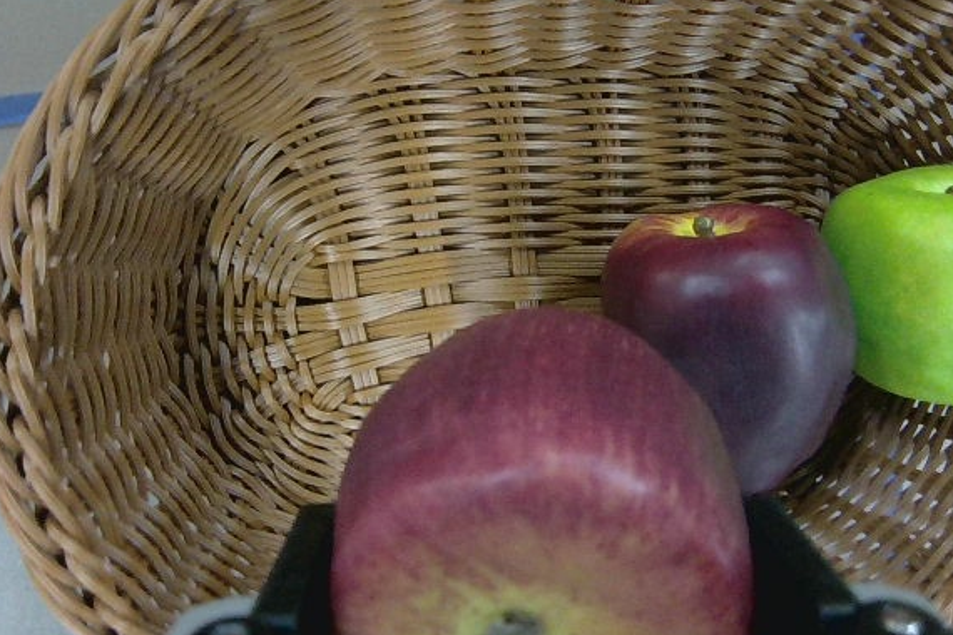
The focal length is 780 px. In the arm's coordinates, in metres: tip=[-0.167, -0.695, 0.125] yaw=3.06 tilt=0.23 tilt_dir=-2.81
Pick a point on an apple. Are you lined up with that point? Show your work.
Apple: pixel (539, 495)
Where the gripper would land: (535, 528)
Offset right in the image ≈ -0.011 m
Offset up in the image ≈ 0.022 m
Image right, in the arm's axes = (cos(yaw), sin(yaw)) = (cos(3.06), sin(3.06)) = (-0.997, 0.082)
Image up, in the arm's axes = (-sin(yaw), cos(yaw)) = (-0.082, -0.997)
Move = offset right × image right + offset up × image up = -0.011 × (-0.997, 0.082) + 0.022 × (-0.082, -0.997) = (0.009, -0.023) m
Goal = tip + move = (-0.167, -0.695) + (0.009, -0.023) = (-0.158, -0.718) m
Distance to move = √(0.009² + (-0.023)²) = 0.025 m
Lined up (within 0.02 m)? 0.025 ≥ 0.02, so no
